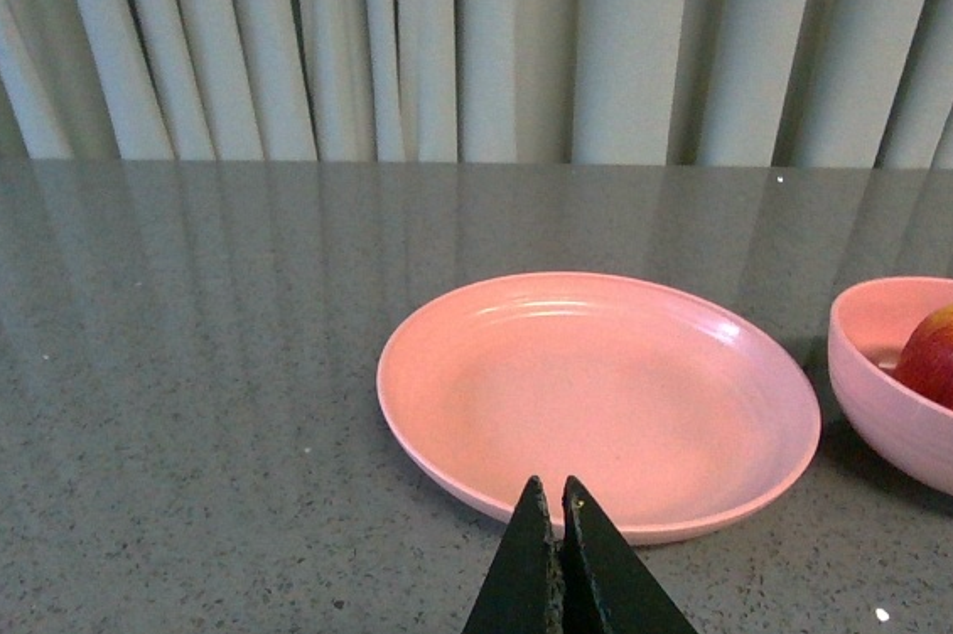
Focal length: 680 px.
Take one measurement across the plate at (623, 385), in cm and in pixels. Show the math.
Actual size ≈ 18.6 cm
Edge pixels: (378, 366), (817, 443)
Apparent size = sqrt((817 - 378)^2 + (443 - 366)^2) = 446 px
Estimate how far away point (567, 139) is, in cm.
70.8
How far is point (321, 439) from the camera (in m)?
0.305
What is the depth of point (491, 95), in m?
0.636
